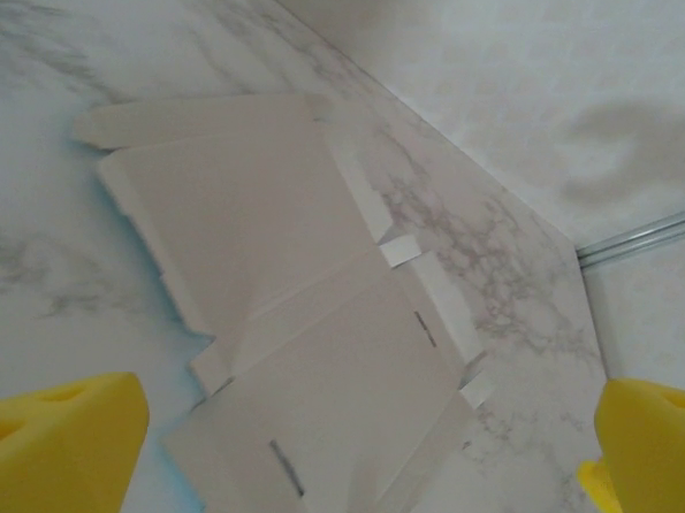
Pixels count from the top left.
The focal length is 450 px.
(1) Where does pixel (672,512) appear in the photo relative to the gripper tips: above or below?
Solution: below
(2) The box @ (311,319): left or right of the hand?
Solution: left
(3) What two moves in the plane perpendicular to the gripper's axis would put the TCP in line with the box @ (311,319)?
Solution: left by 1.8in, down by 5.2in
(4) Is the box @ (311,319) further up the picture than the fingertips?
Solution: yes
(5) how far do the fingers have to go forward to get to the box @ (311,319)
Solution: 8.0in
